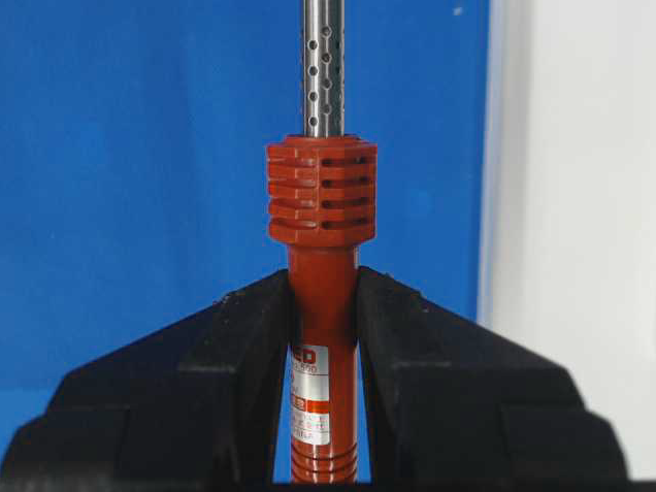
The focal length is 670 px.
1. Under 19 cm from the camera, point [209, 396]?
yes
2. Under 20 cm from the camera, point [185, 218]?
no
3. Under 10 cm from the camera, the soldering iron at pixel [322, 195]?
no
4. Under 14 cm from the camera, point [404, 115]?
no
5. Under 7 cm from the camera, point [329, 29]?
no
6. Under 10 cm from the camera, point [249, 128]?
no
